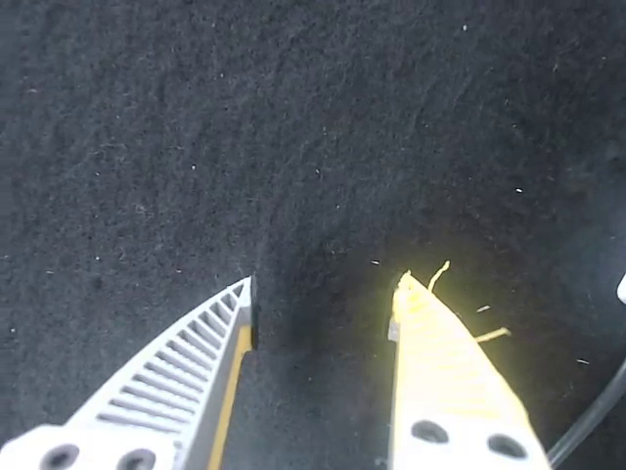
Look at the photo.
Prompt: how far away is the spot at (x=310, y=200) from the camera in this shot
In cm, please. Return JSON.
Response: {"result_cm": 14.6}

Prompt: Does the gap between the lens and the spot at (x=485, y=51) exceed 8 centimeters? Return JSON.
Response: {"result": true}

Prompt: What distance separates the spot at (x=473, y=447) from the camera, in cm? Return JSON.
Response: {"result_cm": 7.2}

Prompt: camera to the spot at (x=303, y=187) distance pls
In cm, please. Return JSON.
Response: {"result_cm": 14.6}

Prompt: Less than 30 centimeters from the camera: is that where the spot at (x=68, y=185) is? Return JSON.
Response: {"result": true}

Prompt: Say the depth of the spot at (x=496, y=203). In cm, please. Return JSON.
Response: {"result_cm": 14.6}

